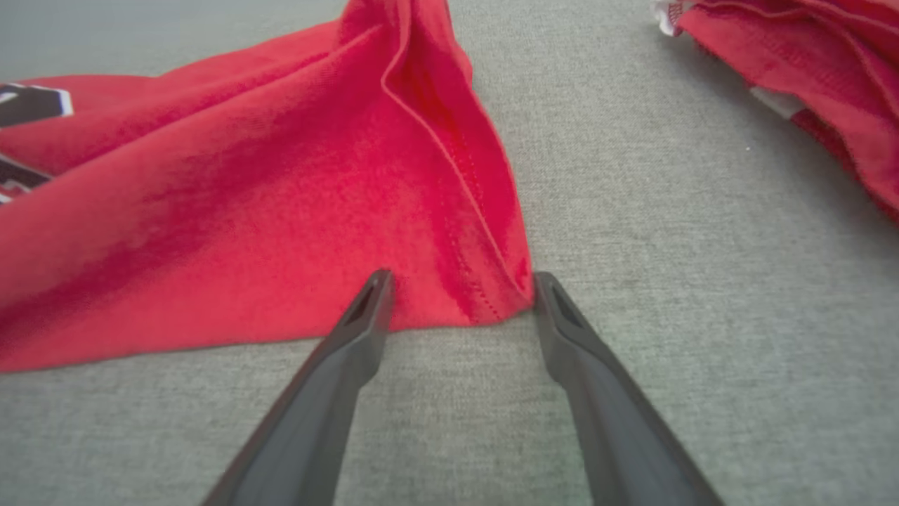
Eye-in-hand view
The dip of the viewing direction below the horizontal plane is 60 degrees.
